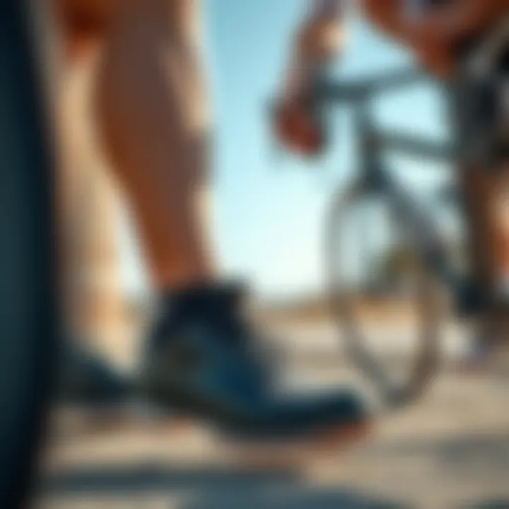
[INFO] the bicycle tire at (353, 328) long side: 64 centimeters.
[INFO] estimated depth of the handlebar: 453 centimeters.
